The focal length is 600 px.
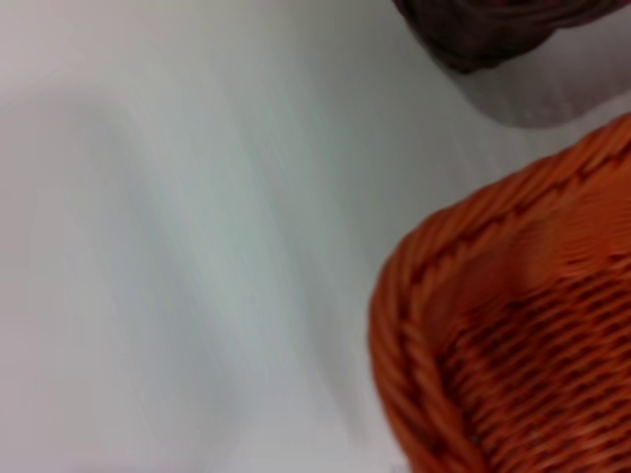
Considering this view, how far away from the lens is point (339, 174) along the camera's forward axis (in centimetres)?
25.8

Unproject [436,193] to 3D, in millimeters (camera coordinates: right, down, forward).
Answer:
(49, -19, 258)

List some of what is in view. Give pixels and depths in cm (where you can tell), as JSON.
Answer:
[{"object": "brown basket", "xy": [504, 29]}, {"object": "orange basket", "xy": [512, 335], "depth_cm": 24.5}]

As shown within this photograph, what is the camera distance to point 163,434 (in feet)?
0.797

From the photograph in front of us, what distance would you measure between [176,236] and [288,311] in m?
0.057

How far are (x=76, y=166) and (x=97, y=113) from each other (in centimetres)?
2.5

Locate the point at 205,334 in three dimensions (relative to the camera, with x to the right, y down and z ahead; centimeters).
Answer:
(-4.8, 4.0, 24.8)

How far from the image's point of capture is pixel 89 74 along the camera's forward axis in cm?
26.3

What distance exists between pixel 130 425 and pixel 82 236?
3.18 inches

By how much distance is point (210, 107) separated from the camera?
0.262 metres

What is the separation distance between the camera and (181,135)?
0.260m

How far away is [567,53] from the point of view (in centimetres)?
26.8

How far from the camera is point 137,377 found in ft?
0.805

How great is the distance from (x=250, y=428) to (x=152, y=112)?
0.461ft

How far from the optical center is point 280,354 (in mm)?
248
